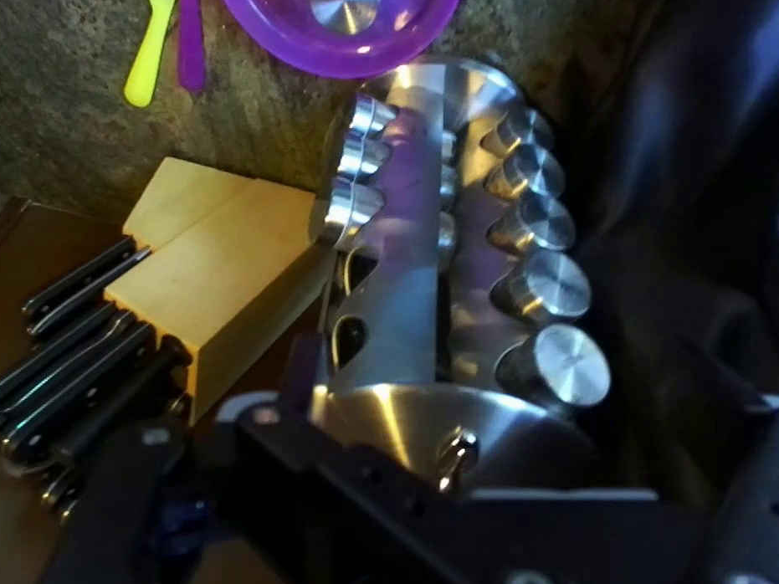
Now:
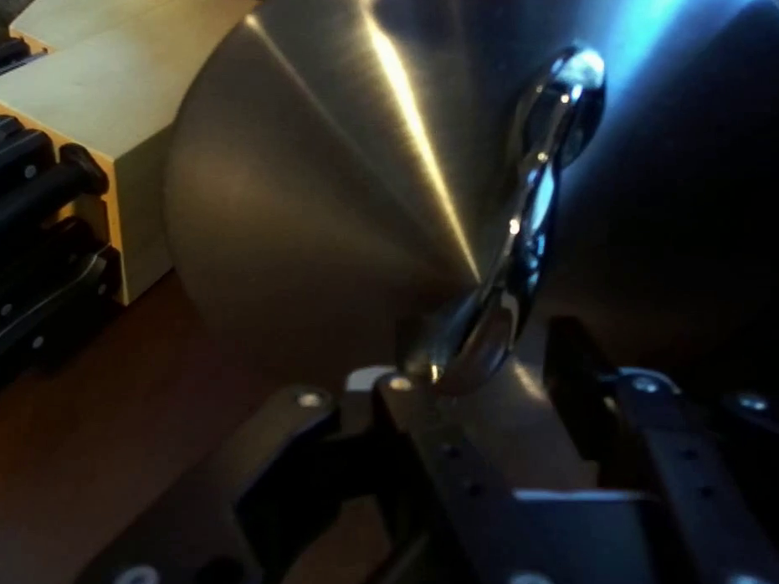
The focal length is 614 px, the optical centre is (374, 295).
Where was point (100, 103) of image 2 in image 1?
[188, 298]
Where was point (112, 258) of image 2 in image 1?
[187, 402]
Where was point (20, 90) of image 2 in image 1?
[136, 290]
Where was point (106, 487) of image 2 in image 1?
hidden
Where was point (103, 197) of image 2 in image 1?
[188, 367]
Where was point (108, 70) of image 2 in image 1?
[193, 267]
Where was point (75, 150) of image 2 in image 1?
[172, 339]
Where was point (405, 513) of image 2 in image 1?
on the gripper
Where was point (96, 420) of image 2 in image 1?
hidden
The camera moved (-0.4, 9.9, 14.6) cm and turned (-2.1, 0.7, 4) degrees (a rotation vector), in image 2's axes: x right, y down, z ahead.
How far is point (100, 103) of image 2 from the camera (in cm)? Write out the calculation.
In image 1: (188, 298)
Lens distortion: small
With the camera's turn undone = (188, 298) rotated by (2.1, -0.7, -4) degrees = (180, 289)
Shift in y = 289 − 103 = 186 px
Pixels from centre = 289 − 295 = -6 px
Depth = (focal length × move down − pixels from centre × move ahead) / shift = (614 × 9.9 − (-6) × 14.6) / 186 = (6078.6 − (-87.6)) / 186 = 6166.2 / 186 = 33.2 cm
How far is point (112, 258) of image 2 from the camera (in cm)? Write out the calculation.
In image 1: (187, 402)
Lens distortion: small
With the camera's turn undone = (187, 402) rotated by (2.1, -0.7, -4) degrees = (187, 392)
Shift in y = 392 − 258 = 134 px
Pixels from centre = 392 − 295 = 97 px
Depth = (focal length × move down − pixels from centre × move ahead) / shift = (614 × 9.9 − 97 × 14.6) / 134 = (6078.6 − 1416.2) / 134 = 4662.4 / 134 = 34.8 cm
